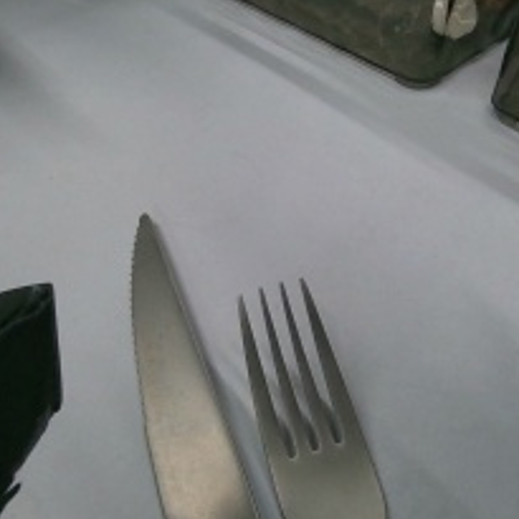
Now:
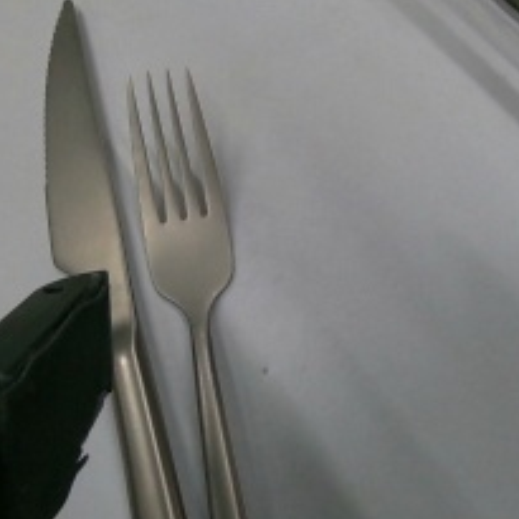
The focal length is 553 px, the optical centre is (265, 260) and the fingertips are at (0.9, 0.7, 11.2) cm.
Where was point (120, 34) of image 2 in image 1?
[202, 243]
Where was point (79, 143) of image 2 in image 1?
[178, 369]
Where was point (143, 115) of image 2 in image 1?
[259, 343]
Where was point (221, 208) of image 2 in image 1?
[356, 431]
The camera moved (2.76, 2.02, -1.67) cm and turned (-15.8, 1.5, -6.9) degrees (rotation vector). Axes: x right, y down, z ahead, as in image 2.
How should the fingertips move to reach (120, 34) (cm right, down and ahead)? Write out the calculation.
Same point in image 1: (202, 243)
Lens distortion: small
Without the rotation = (202, 243) rotated by (15.8, -1.5, 6.9) degrees = (196, 76)
Parallax in x = 196 - 120 = 76 px
Pixels from centre = 196 - 265 = -69 px
Depth = (focal length * move right - pixels from centre * move ahead) / parallax = (553 * 2.76 - (-69) * (-1.67)) / 76 = (1526.28 - 115.23) / 76 = 1411.05 / 76 = 18.6 cm
Right of the camera = (x - centre x) * depth / focal length = (120 - 265) * 18.6 / 553 = -4.9 cm
Down from the camera = (y - centre y) * depth / focal length = (34 - 260) * 18.6 / 553 = -7.6 cm
Offset = (right, down, depth) - fingertips = (-4.9, -7.6, 18.6) - (0.9, 0.7, 11.2) = (-5.8, -8.3, 7.4) cm
Between the fingers? no
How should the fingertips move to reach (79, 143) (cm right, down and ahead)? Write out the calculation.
Same point in image 1: (178, 369)
Lens distortion: small
Without the rotation = (178, 369) rotated by (15.8, -1.5, 6.9) degrees = (161, 204)
Parallax in x = 161 - 79 = 82 px
Pixels from centre = 161 - 265 = -104 px
Depth = (focal length * move right - pixels from centre * move ahead) / parallax = (553 * 2.76 - (-104) * (-1.67)) / 82 = (1526.28 - 173.68) / 82 = 1352.6 / 82 = 16.5 cm
Right of the camera = (x - centre x) * depth / focal length = (79 - 265) * 16.5 / 553 = -5.5 cm
Down from the camera = (y - centre y) * depth / focal length = (143 - 260) * 16.5 / 553 = -3.5 cm
Offset = (right, down, depth) - fingertips = (-5.5, -3.5, 16.5) - (0.9, 0.7, 11.2) = (-6.4, -4.2, 5.3) cm
Between the fingers? no
